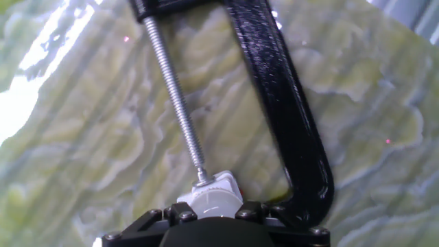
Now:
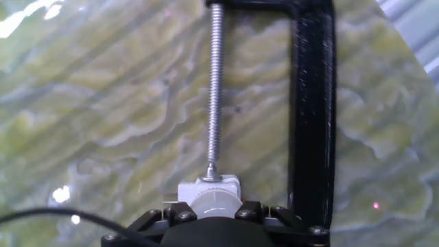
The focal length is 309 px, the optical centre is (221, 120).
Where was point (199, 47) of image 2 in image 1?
[149, 65]
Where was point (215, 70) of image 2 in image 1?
[169, 80]
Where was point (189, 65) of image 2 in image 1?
[147, 84]
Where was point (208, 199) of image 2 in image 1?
[203, 200]
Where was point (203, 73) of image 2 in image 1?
[162, 86]
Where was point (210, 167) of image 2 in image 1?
[200, 172]
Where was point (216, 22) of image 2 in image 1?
[153, 35]
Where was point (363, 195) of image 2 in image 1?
[355, 141]
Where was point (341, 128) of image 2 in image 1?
[310, 87]
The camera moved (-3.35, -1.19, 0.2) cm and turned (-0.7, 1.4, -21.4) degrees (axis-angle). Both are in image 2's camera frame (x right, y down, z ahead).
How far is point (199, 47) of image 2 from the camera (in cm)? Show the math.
Same point in image 1: (149, 65)
Lens distortion: small
Corrected for the turn = (149, 65) rotated by (0.7, -1.4, 21.4) degrees = (167, 37)
Parallax in x = 167 − 199 = -32 px
Pixels from centre = 167 − 221 = -54 px
Depth = (focal length × move right − pixels from centre × move ahead) / parallax = (309 × (-3.35) − (-54) × 0.2) / (-32) = (-1035.15 − (-10.8)) / (-32) = -1024.35 / (-32) = 32.0 cm
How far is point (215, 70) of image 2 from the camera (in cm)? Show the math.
Same point in image 1: (169, 80)
Lens distortion: small
Corrected for the turn = (169, 80) rotated by (0.7, -1.4, 21.4) degrees = (180, 58)
Parallax in x = 180 − 215 = -35 px
Pixels from centre = 180 − 221 = -41 px
Depth = (focal length × move right − pixels from centre × move ahead) / parallax = (309 × (-3.35) − (-41) × 0.2) / (-35) = (-1035.15 − (-8.2)) / (-35) = -1026.95 / (-35) = 29.3 cm
